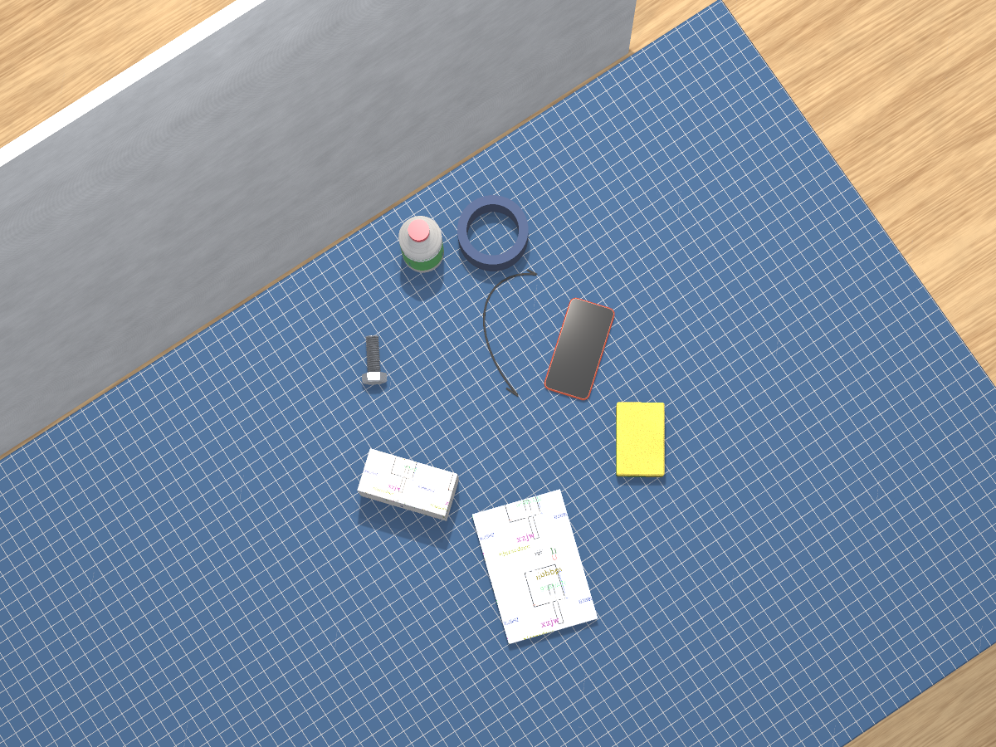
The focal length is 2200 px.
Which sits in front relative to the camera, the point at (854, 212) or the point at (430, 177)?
The point at (854, 212)
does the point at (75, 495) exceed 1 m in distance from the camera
Yes
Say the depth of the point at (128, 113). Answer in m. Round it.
2.8 m
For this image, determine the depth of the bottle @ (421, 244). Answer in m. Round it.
3.1 m
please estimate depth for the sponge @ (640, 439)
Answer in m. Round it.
3.2 m
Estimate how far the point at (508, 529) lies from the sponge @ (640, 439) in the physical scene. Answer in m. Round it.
0.2 m
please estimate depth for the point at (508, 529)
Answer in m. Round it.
3.1 m
